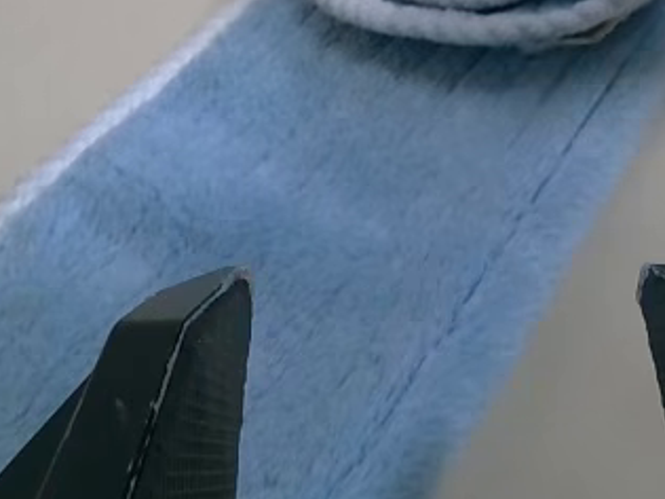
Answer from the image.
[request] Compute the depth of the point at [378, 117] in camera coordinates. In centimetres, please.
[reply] 19.8 cm
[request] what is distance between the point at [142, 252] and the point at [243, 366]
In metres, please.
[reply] 0.079 m
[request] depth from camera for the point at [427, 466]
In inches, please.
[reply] 5.5 in
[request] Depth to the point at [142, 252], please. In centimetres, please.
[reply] 17.9 cm
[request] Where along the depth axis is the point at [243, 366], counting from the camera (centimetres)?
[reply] 10.7 cm
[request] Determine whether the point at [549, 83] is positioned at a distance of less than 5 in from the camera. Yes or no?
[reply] no
